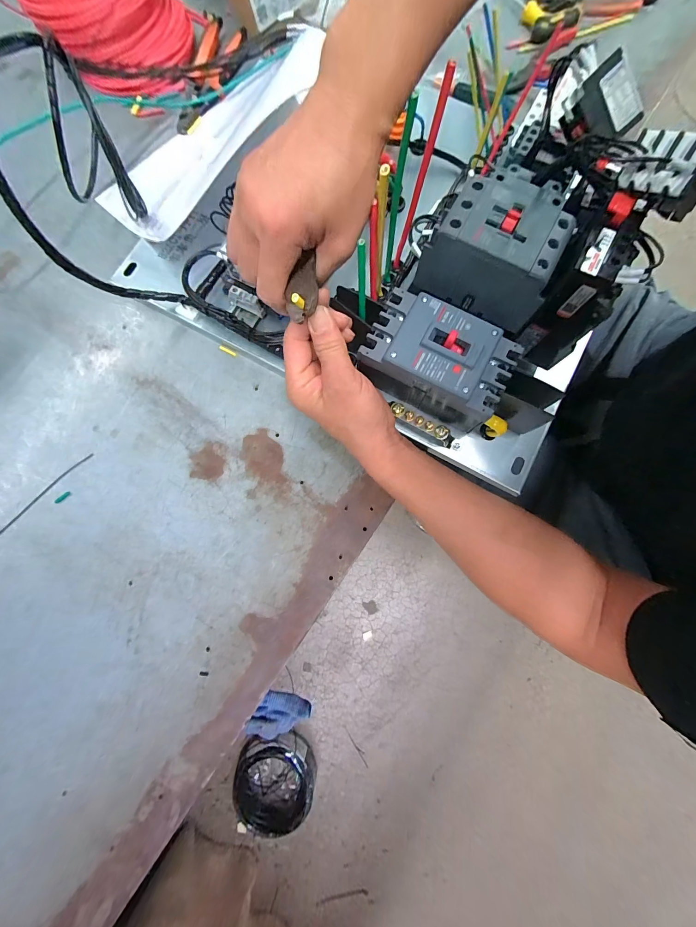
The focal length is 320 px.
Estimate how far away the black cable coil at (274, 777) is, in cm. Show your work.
Opposite edges: (278, 735), (278, 837)
Actual size ≈ 25.3 cm
Size in pixels = 837 - 735 = 102 px
Distance from the camera = focal length · actual size / size in pixels = 320 · 25.3 / 102 = 79.4 cm
